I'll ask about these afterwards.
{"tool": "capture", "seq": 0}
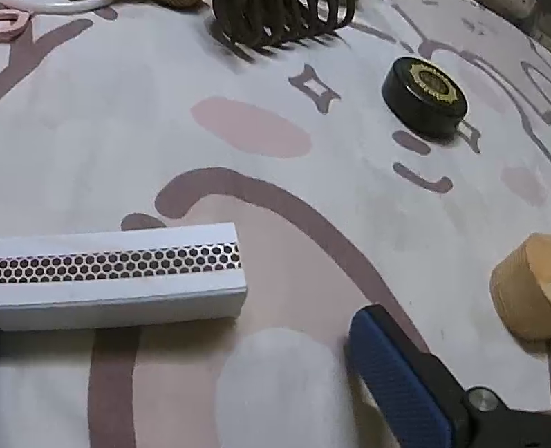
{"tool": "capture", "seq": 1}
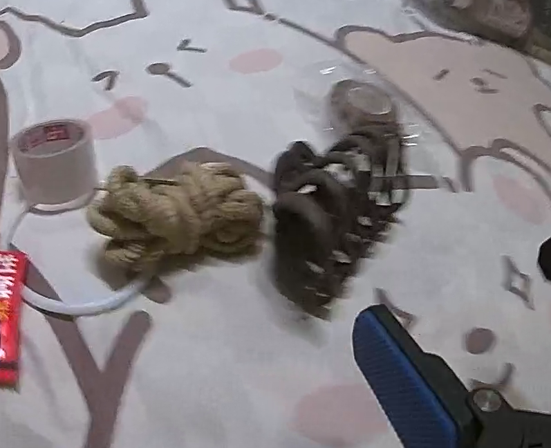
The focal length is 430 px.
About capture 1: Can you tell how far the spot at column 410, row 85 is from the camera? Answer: Around 345 mm.
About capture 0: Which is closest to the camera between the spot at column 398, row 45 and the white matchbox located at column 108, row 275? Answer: The white matchbox located at column 108, row 275 is nearer.
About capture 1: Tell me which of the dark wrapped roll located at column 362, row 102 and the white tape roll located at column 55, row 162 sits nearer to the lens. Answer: It's the white tape roll.
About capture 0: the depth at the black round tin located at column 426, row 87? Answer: Somewhere near 208 mm.
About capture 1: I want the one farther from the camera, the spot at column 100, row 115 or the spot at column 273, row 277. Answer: The spot at column 100, row 115 is more distant.
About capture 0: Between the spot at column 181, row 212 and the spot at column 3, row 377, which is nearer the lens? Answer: The spot at column 3, row 377 is in front.
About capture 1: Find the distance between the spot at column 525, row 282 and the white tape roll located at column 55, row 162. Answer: 277 mm or so.
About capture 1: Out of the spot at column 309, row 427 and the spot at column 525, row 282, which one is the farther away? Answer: I'd go with the spot at column 525, row 282.
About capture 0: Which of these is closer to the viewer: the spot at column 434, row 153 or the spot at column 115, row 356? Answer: Going with the spot at column 115, row 356.
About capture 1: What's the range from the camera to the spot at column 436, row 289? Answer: Somewhere near 217 mm.
